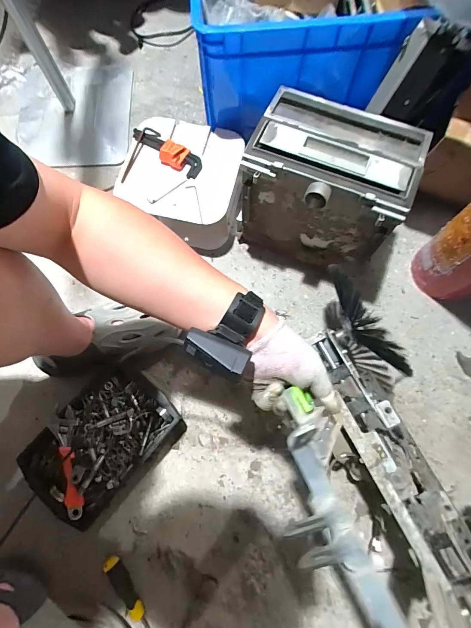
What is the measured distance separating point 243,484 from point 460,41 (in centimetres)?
82.6

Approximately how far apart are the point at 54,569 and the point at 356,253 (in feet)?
2.612

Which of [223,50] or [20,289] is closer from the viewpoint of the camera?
[20,289]

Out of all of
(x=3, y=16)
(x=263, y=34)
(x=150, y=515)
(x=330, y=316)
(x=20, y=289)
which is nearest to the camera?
(x=20, y=289)

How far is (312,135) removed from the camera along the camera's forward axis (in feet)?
1.751

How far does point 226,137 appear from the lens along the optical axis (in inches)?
28.54

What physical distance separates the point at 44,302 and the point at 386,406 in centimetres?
51.7

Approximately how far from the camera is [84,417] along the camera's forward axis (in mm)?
601

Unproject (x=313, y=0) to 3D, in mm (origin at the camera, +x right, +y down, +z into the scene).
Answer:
(181, -728, 758)

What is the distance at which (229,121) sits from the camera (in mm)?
800

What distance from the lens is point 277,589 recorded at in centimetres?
57.8

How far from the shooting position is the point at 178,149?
675 millimetres

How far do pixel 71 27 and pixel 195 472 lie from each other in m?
1.299

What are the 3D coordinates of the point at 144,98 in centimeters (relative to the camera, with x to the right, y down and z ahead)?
(-25.5, -60.3, 91.3)

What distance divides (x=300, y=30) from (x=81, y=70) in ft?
2.201

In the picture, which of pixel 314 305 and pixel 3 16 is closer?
pixel 314 305

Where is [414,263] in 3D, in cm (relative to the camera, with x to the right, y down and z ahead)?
(39.9, -11.1, 72.7)

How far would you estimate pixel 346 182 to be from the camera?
0.502 metres

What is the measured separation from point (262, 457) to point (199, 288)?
1.412ft

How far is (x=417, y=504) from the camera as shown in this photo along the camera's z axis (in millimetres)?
477

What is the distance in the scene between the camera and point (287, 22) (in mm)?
536

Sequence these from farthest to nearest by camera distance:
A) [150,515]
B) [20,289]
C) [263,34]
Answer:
[150,515] > [263,34] > [20,289]

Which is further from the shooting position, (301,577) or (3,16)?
(3,16)
